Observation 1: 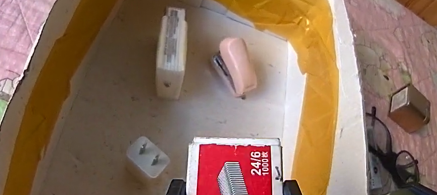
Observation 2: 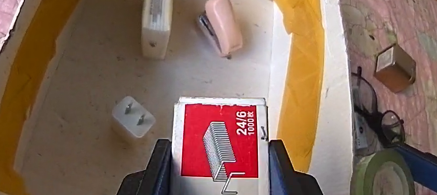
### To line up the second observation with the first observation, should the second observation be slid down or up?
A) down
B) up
A) down

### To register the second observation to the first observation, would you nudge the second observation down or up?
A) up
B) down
B) down

